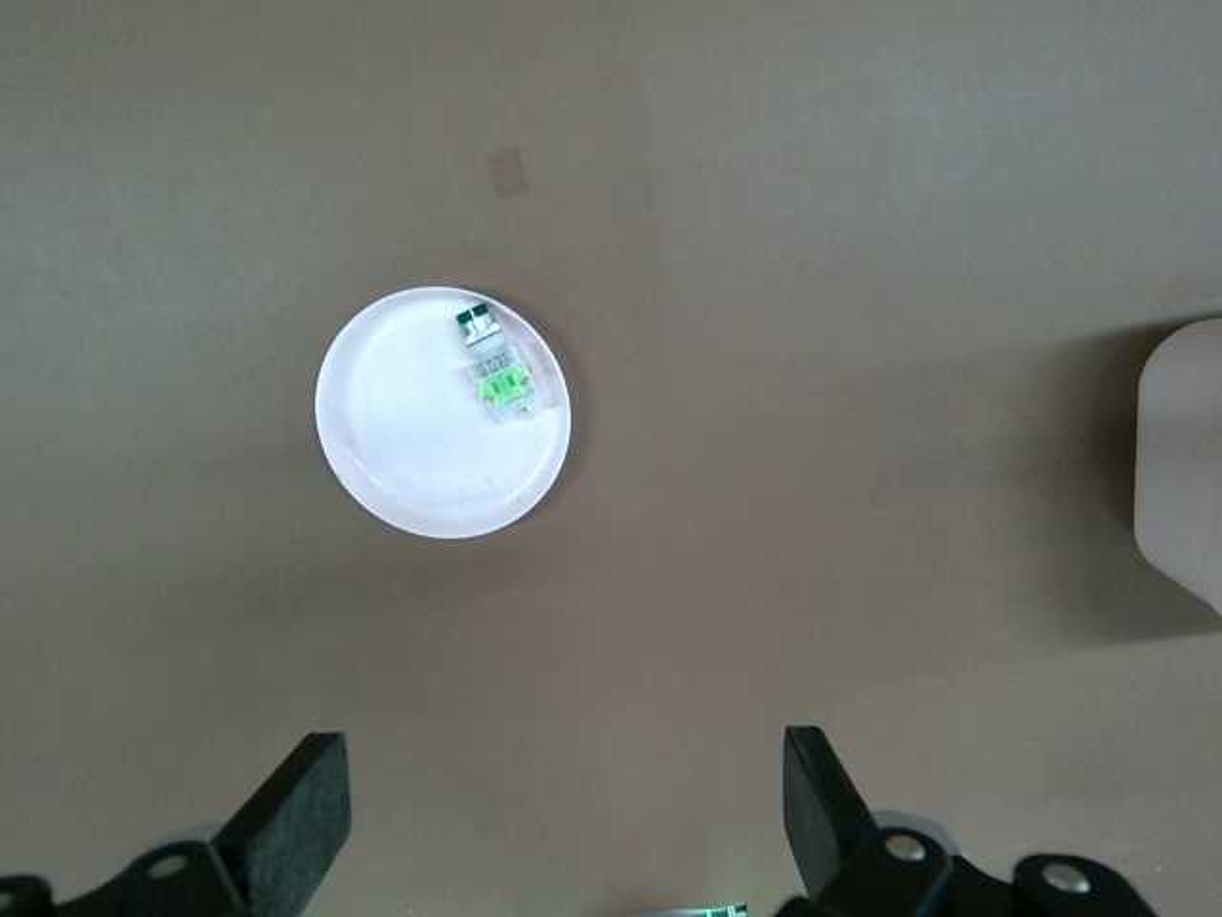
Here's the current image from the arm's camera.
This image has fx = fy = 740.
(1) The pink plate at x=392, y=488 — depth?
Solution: about 0.566 m
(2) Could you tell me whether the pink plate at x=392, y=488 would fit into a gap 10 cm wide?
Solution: no
